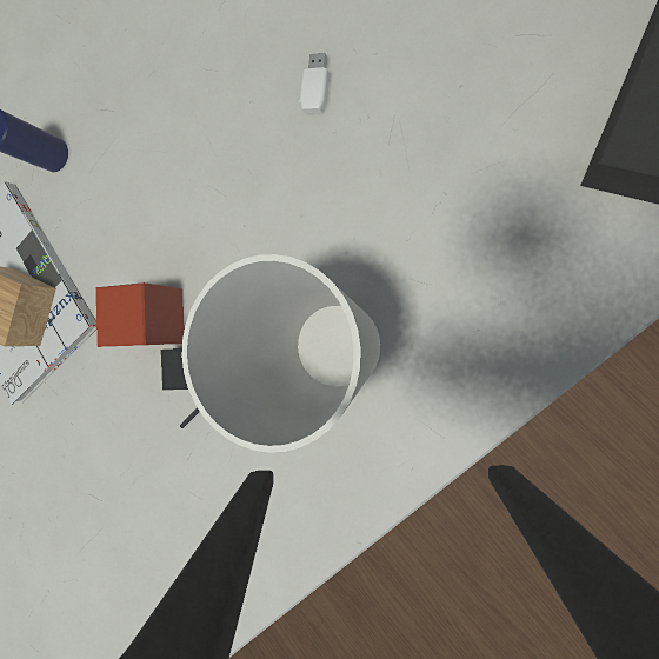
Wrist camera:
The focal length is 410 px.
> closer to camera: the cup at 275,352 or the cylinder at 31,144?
Depth-wise, of the cup at 275,352 and the cylinder at 31,144, the nearer is the cup.
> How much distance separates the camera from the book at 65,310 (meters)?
The book at 65,310 lies at roughly 0.363 meters from the camera.
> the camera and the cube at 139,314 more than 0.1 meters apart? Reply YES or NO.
YES.
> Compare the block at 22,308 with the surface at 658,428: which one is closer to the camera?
Of the block at 22,308 and the surface at 658,428, the one in front from the camera's view is the block at 22,308.
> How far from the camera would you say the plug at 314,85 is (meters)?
The plug at 314,85 is at a depth of 0.292 meters.
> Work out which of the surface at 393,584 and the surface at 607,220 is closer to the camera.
The nearer to the camera, of the surface at 393,584 and the surface at 607,220, is the surface at 607,220.
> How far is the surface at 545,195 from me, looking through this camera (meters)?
Looking through the camera, the surface at 545,195 is about 0.253 meters away.
